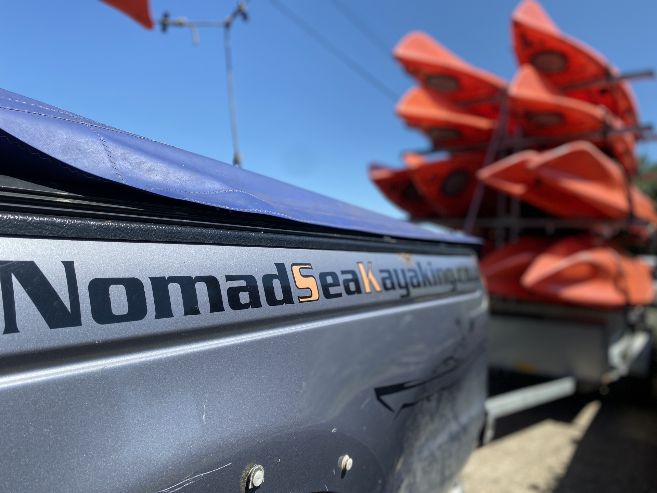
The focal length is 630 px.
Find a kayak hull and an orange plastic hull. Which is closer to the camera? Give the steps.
Kayak hull: at (401, 190), depth ≈ 483.3 cm
Orange plastic hull: at (533, 187), depth ≈ 389.1 cm
Comparison: 389.1 < 483.3
Answer: orange plastic hull
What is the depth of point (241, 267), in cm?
135.0
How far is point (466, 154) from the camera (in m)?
4.51
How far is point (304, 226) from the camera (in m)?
1.47
